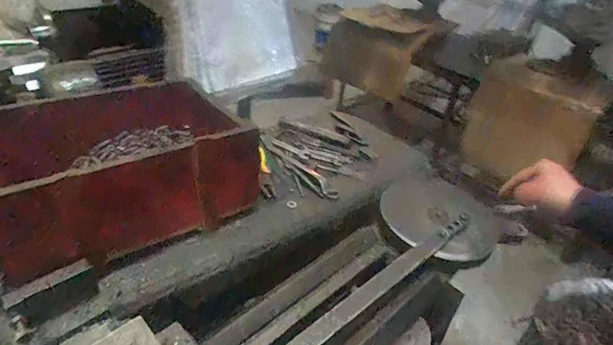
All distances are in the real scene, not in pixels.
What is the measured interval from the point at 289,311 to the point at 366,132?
0.536 meters

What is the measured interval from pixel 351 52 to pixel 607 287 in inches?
26.61

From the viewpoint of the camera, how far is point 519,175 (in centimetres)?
58.6

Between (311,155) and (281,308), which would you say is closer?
(281,308)

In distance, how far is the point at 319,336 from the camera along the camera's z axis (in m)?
0.457

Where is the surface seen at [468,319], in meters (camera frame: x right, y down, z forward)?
(0.588, 0.535, 1.445)

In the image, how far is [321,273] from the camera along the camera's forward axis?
584 mm

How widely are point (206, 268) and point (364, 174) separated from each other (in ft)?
1.240

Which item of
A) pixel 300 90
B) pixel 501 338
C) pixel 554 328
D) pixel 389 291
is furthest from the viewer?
pixel 501 338

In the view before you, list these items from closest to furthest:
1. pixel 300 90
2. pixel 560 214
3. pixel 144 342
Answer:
1. pixel 144 342
2. pixel 560 214
3. pixel 300 90

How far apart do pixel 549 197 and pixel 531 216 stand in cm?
5.1

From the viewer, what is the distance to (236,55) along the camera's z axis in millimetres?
914

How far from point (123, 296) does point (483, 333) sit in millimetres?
1301

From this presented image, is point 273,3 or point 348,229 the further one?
point 273,3

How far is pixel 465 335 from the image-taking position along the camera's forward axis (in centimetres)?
143.3

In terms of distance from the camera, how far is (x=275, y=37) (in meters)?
0.876

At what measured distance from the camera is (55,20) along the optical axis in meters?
1.014

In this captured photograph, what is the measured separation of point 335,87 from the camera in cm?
102.6

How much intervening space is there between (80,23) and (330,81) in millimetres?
661

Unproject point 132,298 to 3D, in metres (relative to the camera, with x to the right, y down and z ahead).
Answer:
(-0.237, 0.171, 0.539)

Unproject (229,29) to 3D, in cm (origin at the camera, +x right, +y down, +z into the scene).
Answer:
(-17.0, -31.7, 88.0)

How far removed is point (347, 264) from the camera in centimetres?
61.2

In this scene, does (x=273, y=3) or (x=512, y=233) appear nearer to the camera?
(x=512, y=233)
